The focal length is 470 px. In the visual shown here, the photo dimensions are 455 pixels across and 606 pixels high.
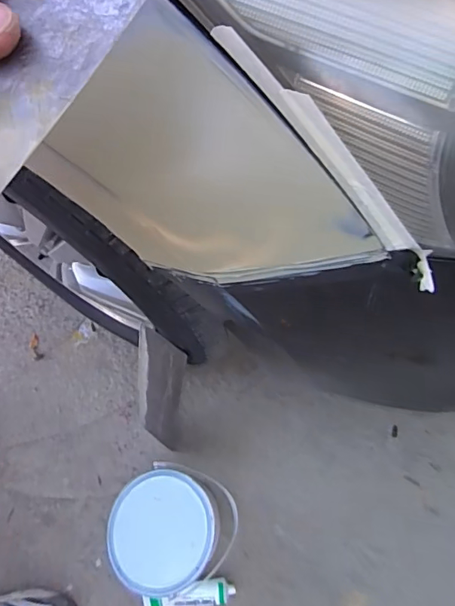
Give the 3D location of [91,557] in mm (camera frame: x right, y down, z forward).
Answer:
(-232, 420, 880)

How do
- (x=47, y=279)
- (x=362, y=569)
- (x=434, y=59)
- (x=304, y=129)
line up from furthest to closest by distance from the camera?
(x=47, y=279), (x=362, y=569), (x=304, y=129), (x=434, y=59)

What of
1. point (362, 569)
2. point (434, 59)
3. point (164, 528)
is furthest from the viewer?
point (362, 569)

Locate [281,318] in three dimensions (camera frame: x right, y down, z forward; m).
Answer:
(0.065, 0.013, 0.573)

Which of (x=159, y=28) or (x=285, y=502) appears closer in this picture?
(x=159, y=28)

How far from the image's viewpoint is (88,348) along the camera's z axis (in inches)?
39.69

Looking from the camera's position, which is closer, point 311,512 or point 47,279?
point 311,512

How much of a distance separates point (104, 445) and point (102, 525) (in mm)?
128

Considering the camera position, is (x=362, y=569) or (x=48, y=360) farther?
(x=48, y=360)

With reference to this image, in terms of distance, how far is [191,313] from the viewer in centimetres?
58.7

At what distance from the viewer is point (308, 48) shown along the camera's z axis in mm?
250

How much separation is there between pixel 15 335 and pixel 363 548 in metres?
0.774

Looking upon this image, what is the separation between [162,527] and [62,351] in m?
0.429

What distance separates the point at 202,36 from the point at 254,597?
844mm

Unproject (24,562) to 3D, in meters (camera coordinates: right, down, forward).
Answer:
(-0.345, 0.428, 0.880)

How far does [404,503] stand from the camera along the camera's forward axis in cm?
89.2

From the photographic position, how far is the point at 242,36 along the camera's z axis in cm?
25.1

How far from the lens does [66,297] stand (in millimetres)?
982

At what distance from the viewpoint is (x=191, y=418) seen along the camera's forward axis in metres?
0.963

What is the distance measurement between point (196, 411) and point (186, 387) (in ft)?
0.167

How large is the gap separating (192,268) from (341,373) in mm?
295

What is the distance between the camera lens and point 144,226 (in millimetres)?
353

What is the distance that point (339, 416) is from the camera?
3.083ft
